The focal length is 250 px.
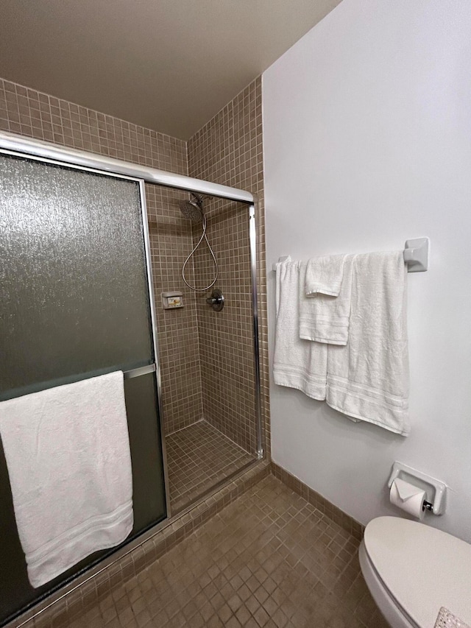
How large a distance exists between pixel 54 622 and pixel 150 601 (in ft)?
1.04

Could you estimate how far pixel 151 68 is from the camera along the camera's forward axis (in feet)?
4.12

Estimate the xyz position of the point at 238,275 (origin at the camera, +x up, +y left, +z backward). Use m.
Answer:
(0.24, -0.02, -1.61)

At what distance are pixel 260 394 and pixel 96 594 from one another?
1083 mm

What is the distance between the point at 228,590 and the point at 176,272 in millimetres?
1778

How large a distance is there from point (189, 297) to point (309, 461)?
139cm

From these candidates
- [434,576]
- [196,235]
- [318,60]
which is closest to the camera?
[434,576]

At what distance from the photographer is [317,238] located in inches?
45.9

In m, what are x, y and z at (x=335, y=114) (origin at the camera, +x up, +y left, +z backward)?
(0.81, -0.41, -1.04)

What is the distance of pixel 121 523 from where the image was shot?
990mm

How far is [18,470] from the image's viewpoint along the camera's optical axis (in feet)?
2.59

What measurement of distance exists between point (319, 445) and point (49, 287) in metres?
1.35

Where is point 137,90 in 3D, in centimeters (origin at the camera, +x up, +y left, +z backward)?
(123, 54, -140)

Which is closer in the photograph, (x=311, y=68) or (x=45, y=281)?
(x=45, y=281)

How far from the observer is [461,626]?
0.55 meters

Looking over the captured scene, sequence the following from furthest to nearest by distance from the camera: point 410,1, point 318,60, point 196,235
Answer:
point 196,235 > point 318,60 > point 410,1

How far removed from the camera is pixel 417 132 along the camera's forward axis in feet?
2.74

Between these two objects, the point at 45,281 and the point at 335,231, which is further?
the point at 335,231

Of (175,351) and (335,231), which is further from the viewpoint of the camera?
(175,351)

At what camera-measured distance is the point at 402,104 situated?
859mm

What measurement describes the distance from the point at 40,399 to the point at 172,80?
5.32 feet

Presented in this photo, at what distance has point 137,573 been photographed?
1.07 meters

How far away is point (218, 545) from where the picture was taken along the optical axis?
117 cm
